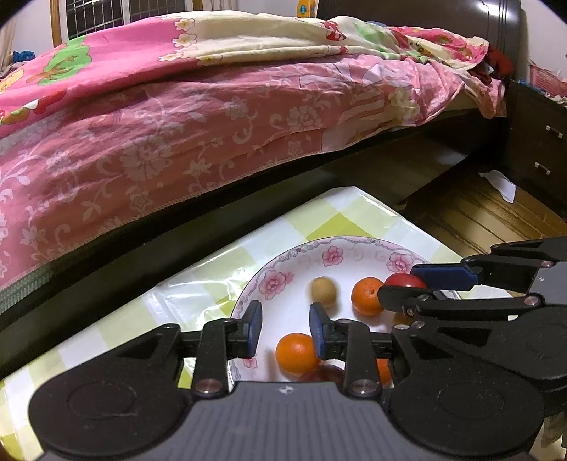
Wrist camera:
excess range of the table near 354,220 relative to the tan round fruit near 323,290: 77 millimeters.
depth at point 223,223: 252 millimeters.
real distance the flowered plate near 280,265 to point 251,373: 90 millimeters.
